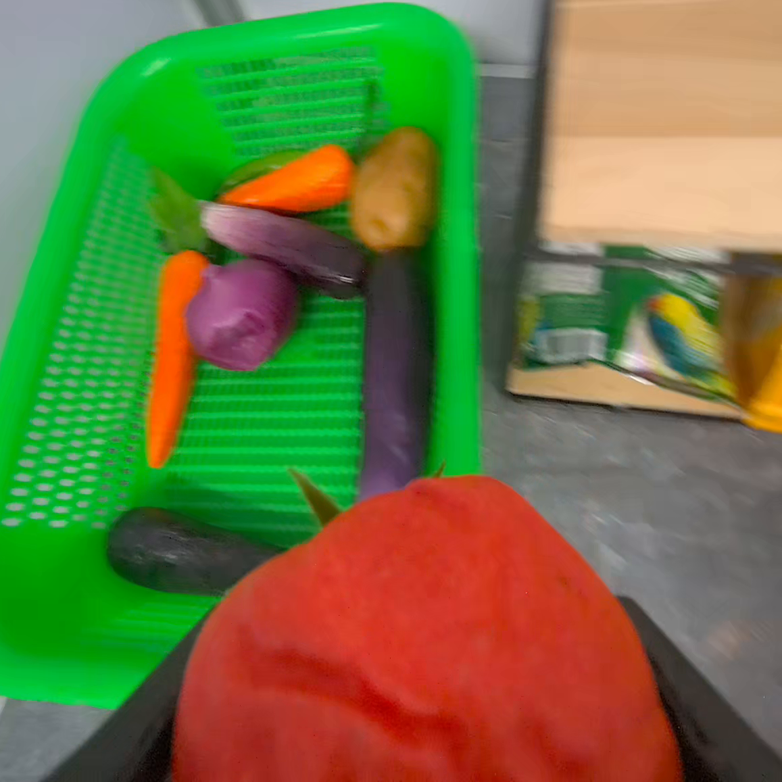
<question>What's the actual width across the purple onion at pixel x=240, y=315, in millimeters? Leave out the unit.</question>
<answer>60</answer>
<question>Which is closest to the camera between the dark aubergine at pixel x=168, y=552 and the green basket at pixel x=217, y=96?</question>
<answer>dark aubergine</answer>
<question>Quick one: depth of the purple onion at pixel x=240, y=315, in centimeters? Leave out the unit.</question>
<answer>27.9</answer>
